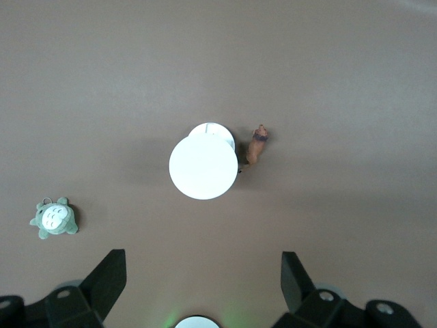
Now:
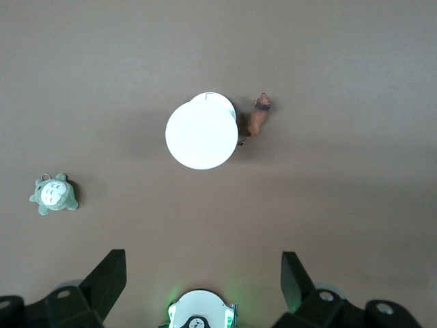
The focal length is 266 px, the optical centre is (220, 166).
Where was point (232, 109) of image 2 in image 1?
[231, 139]
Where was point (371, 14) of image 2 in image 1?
[360, 54]
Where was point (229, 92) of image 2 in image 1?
[228, 122]
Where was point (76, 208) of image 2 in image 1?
[76, 232]
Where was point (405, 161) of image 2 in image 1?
[397, 190]
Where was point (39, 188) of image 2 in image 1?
[40, 212]
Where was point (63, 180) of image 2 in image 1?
[65, 204]
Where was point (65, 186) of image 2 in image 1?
[66, 210]
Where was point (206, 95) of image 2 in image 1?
[207, 126]
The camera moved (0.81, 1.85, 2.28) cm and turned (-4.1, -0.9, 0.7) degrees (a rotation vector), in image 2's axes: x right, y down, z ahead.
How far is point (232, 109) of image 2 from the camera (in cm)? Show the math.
In image 1: (231, 139)
Lens distortion: small
Corrected for the turn = (231, 139) rotated by (4.1, 0.9, -0.7) degrees = (235, 119)
Shift in y = 119 - 109 = 10 px
Pixels from centre = 119 - 166 = -47 px
Depth = (focal length · move down - pixels from centre · move ahead) / shift = (266 · 1.85 - (-47) · 2.28) / 10 = (492.1 - (-107.16)) / 10 = 599.26 / 10 = 59.9 cm
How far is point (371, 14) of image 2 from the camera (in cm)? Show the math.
In image 1: (360, 54)
Lens distortion: small
Corrected for the turn = (360, 54) rotated by (4.1, 0.9, -0.7) degrees = (369, 28)
Shift in y = 28 - 14 = 14 px
Pixels from centre = 28 - 166 = -138 px
Depth = (focal length · move down - pixels from centre · move ahead) / shift = (266 · 1.85 - (-138) · 2.28) / 14 = (492.1 - (-314.64)) / 14 = 806.74 / 14 = 57.6 cm
